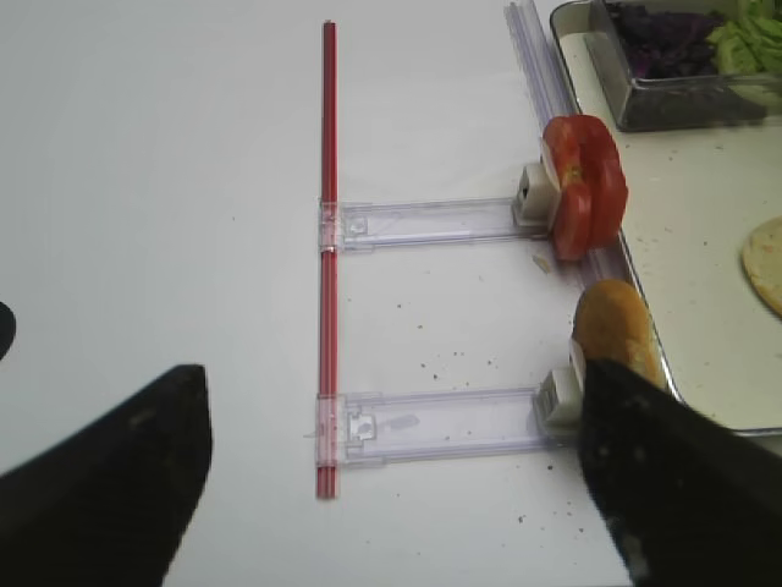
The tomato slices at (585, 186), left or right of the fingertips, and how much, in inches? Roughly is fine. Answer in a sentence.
The sideways correction needed to align the end effector with the tomato slices at (585, 186) is 4 inches to the right.

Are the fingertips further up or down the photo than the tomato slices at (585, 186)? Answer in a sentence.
The fingertips are further down in the photo.

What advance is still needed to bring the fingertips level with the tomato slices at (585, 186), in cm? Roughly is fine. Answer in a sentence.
Along the gripper's pointing direction, the tomato slices at (585, 186) lies ahead of the fingertips by 23 centimetres.

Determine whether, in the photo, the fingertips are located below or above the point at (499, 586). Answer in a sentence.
The fingertips appear above the point at (499, 586) in the photo.

